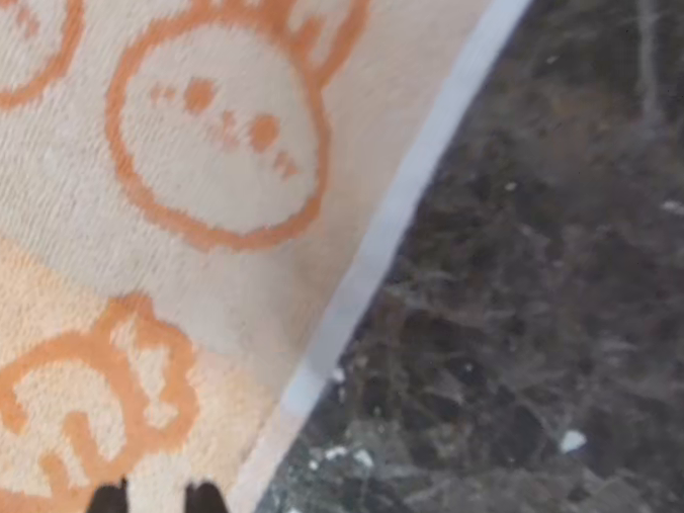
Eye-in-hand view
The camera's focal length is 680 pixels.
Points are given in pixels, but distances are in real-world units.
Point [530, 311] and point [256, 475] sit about 7 cm from each other.
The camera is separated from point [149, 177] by 14 cm.
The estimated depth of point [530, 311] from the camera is 16 cm.
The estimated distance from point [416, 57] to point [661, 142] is 5 cm.
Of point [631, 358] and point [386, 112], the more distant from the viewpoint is point [631, 358].
